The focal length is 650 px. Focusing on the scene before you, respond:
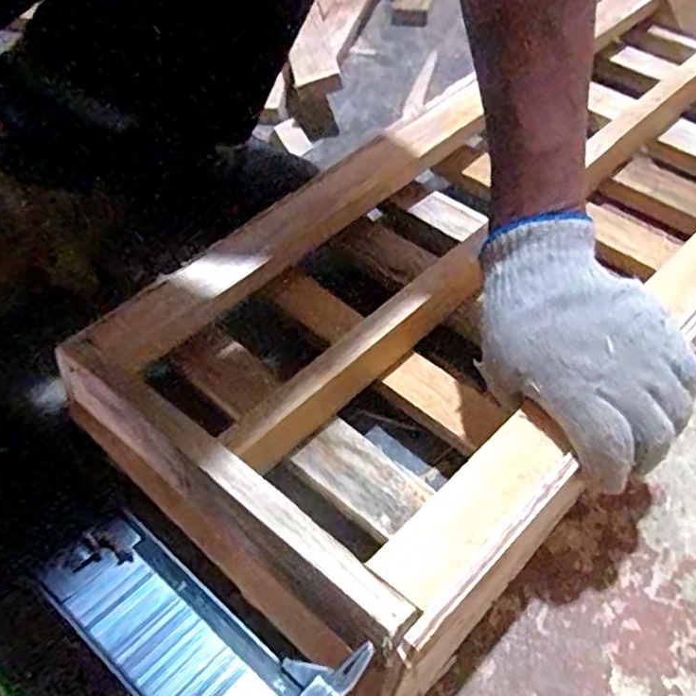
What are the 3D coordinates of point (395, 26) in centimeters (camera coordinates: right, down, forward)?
(6.4, -38.8, 82.5)

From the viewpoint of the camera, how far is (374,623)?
259 mm

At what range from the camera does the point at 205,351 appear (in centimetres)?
46.1

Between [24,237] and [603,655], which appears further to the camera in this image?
[24,237]

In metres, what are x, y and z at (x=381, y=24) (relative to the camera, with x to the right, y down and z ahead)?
(0.047, -0.395, 0.835)

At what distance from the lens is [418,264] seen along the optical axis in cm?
50.9

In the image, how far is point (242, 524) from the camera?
1.046 ft

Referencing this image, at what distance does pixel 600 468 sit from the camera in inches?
11.68

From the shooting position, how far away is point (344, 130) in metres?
0.69

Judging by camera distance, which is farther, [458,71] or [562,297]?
[458,71]

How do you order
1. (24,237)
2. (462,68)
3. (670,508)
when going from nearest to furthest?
(670,508) < (24,237) < (462,68)

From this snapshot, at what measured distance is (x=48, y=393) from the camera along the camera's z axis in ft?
1.59

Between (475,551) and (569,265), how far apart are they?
0.17m

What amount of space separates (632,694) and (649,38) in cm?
68.7

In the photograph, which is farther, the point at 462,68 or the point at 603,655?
the point at 462,68

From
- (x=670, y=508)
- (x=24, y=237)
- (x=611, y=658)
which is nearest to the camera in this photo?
(x=611, y=658)

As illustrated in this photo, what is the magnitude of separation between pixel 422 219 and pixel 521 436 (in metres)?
0.26

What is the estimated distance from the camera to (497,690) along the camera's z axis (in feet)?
1.05

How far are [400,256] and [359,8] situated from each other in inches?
17.19

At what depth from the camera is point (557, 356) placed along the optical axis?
31.2 centimetres

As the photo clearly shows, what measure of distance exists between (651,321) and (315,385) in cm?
19.9

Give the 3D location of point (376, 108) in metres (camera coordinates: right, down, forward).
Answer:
(0.035, -0.250, 0.708)

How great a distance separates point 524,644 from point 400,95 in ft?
1.88
